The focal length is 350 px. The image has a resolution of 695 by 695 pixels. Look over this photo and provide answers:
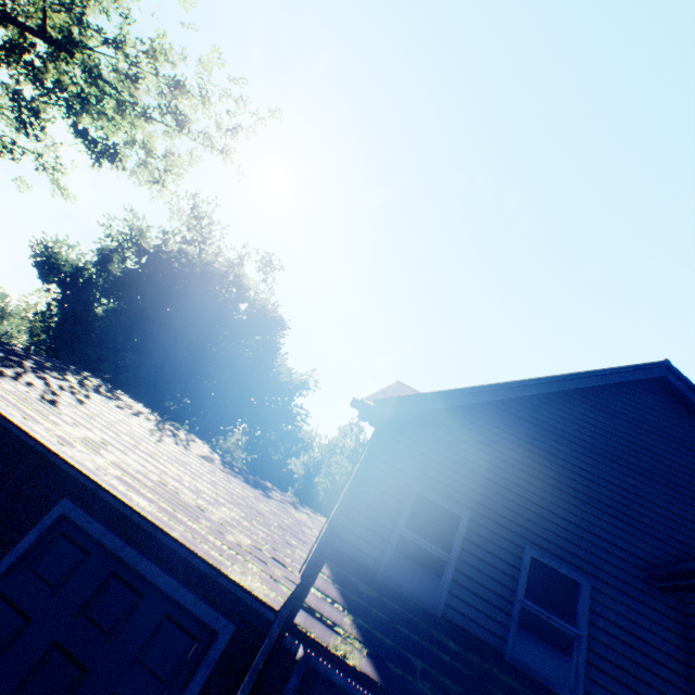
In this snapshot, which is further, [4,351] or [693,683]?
[4,351]

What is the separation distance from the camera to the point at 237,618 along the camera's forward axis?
4938mm

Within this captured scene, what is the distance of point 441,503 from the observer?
6062 mm

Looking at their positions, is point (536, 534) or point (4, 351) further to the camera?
point (4, 351)

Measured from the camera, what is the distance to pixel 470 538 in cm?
580

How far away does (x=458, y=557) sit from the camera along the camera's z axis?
561cm

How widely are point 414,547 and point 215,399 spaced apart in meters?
27.7

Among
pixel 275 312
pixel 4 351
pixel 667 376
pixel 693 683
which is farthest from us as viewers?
pixel 275 312

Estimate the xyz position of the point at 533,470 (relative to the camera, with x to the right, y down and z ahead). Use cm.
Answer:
(353, 234, 659)

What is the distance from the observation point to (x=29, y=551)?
527 cm

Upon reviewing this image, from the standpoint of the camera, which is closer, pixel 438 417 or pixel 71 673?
pixel 71 673

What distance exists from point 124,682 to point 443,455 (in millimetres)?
5663

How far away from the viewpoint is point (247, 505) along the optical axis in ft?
24.0

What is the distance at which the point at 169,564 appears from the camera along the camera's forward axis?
5.26 meters

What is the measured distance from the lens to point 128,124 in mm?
12125

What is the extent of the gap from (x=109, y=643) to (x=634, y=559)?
8.11 meters

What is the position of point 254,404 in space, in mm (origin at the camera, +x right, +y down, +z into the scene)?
(-10604, 6511, 39688)

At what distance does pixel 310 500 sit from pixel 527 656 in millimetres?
31266

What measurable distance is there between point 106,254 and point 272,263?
14691mm

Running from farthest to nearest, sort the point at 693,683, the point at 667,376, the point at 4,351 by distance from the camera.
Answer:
the point at 4,351 → the point at 667,376 → the point at 693,683

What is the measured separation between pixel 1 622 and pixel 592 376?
10862mm

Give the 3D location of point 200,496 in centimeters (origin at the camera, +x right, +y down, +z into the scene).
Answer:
(-264, 268, 625)

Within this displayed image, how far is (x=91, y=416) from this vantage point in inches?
293
